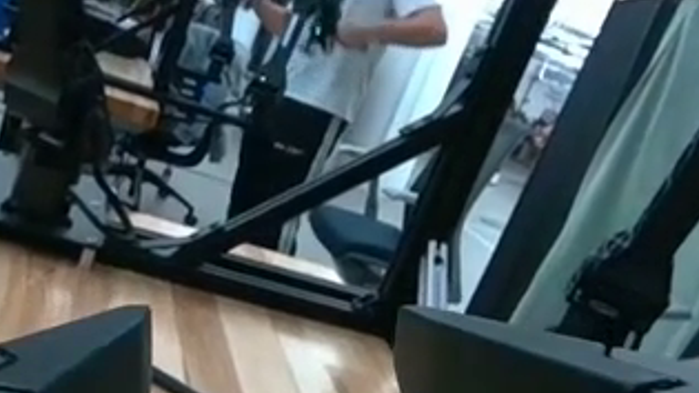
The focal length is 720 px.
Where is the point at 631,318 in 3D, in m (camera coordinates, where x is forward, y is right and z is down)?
(0.804, 0.286, 0.128)

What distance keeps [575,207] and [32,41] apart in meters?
2.67

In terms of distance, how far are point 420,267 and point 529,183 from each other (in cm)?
269.8

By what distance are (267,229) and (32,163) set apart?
0.22 meters

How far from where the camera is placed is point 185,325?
0.58m

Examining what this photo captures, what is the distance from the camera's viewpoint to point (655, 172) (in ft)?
9.28

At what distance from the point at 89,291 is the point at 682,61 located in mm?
2717

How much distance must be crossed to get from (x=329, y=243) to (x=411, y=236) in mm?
1841

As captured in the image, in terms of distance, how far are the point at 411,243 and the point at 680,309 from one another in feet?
4.39

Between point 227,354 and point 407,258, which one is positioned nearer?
point 227,354

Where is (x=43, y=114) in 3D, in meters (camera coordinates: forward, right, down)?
(0.579, -0.260, -0.071)

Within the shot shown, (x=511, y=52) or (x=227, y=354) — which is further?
(x=511, y=52)

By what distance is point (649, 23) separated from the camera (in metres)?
2.95

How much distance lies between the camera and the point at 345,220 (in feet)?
8.77

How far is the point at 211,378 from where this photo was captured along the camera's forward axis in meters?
0.51

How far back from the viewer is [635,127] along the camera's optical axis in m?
2.89

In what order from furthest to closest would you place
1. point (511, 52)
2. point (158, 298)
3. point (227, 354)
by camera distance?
1. point (511, 52)
2. point (158, 298)
3. point (227, 354)

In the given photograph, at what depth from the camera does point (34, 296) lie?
51.4cm

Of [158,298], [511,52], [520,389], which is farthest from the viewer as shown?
[511,52]

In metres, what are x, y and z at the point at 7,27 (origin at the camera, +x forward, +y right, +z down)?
(1.565, -0.789, -0.394)

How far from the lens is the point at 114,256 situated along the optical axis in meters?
0.62

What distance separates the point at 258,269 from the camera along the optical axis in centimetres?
71.6
